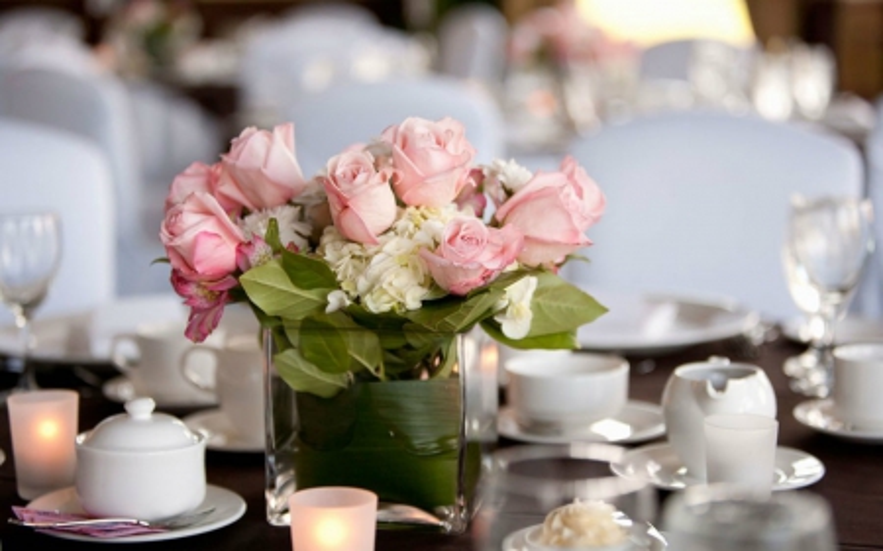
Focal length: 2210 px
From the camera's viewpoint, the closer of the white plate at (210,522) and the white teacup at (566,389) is the white plate.
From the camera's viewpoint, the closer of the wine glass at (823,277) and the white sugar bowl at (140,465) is the white sugar bowl.
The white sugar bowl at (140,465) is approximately 0.08 metres in width.
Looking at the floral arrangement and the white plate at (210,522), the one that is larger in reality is the floral arrangement.
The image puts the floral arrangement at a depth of 1.45 metres.
